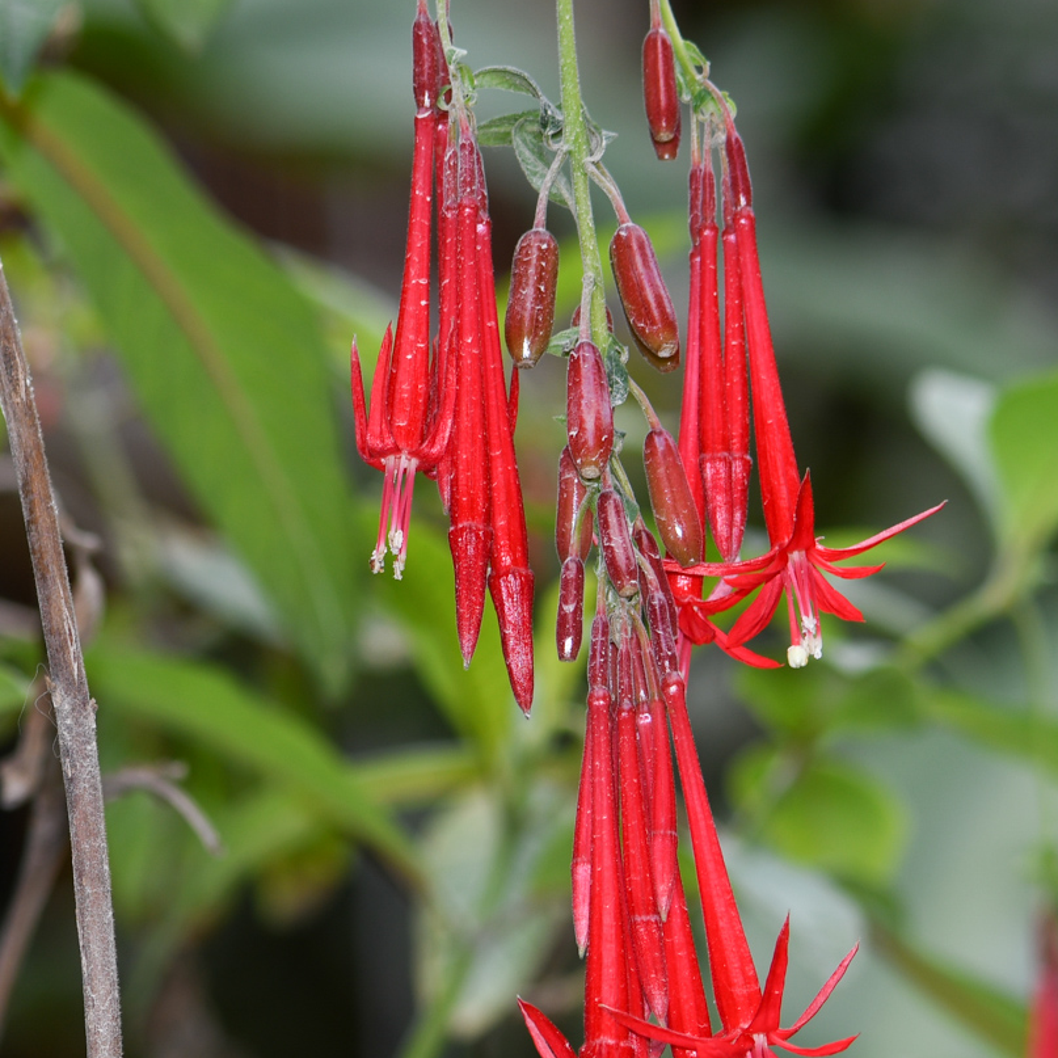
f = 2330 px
Set the gripper width for the fuchsia flower at (729, 445): how wide is it, in centimetres? About 3.2 centimeters
How much length does the dark red bud at (644, 295) have, in centimetres? About 1.7 centimeters
If you measured the fuchsia flower at (729, 445) with a tape, what would you get along its longest side, in centimetres? About 6.6 centimeters
